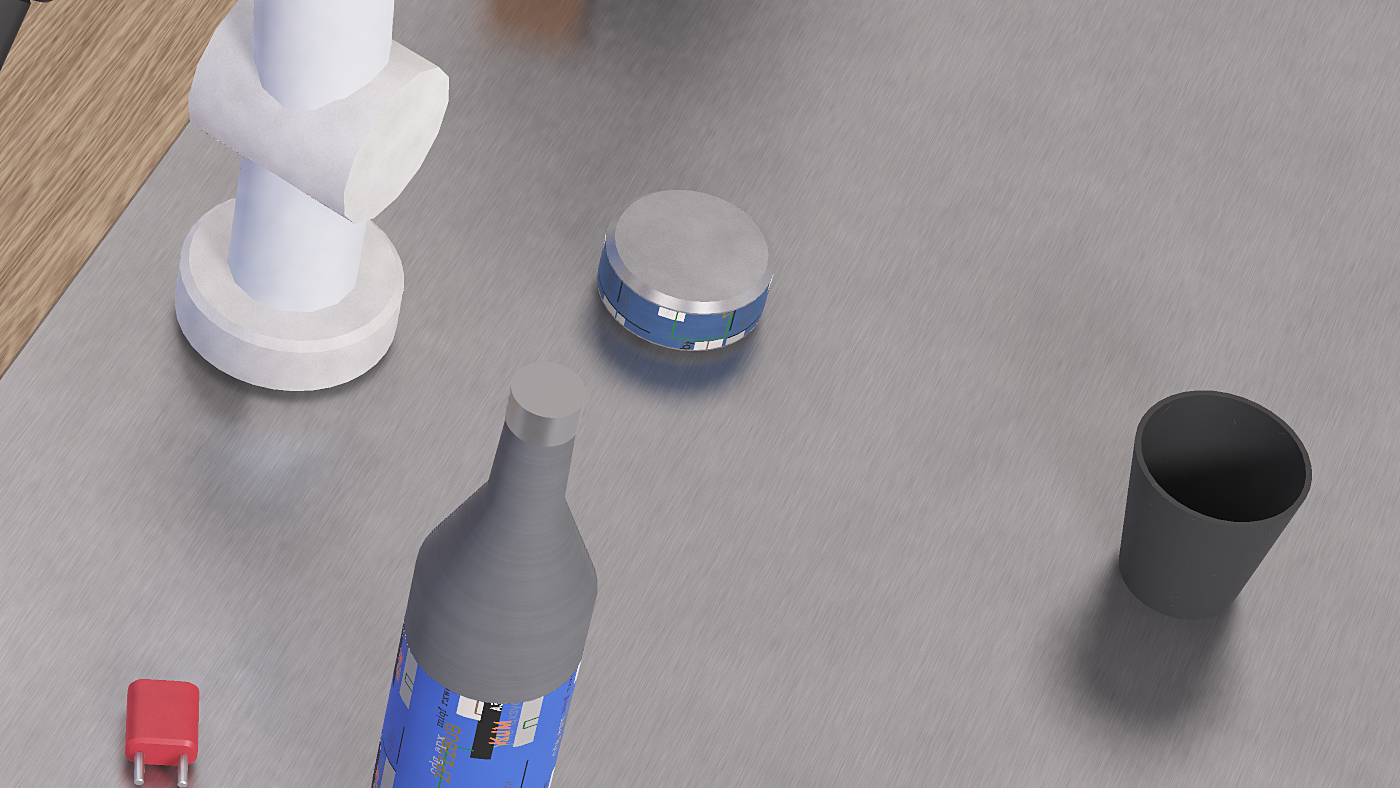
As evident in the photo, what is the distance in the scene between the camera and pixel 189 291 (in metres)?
2.14

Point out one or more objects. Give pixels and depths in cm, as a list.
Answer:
- bottle (497, 612): 182.0 cm
- cup (1207, 500): 218.0 cm

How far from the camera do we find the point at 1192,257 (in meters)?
2.33

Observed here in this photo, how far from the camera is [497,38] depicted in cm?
234.7

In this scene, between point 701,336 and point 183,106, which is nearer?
point 701,336

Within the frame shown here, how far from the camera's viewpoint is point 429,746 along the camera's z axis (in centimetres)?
188.3

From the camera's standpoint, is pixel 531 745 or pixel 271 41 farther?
pixel 271 41

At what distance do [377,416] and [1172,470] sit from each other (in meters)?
0.38

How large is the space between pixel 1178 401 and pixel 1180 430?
2.0 cm

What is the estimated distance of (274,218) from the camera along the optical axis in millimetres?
2100

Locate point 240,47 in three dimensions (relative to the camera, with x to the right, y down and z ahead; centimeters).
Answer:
(-21.0, -15.8, 205.1)

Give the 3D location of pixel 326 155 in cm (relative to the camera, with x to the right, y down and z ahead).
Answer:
(-17.0, -10.8, 204.1)

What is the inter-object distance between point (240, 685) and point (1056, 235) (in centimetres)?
53.3

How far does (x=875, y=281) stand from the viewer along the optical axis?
2.27 m

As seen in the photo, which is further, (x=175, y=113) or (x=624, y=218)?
(x=175, y=113)

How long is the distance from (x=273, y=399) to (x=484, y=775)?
32.5cm

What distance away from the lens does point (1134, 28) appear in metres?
2.44

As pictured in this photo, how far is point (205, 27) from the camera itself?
11.472ft
